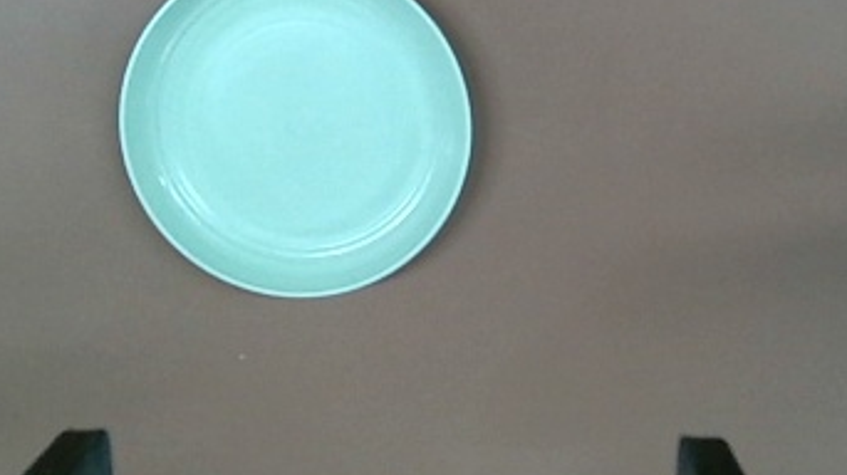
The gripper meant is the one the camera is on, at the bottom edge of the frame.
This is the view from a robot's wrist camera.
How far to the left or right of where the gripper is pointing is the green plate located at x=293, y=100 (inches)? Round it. Left: 3 in.
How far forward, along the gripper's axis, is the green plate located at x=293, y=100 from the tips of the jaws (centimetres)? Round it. Approx. 40 cm.
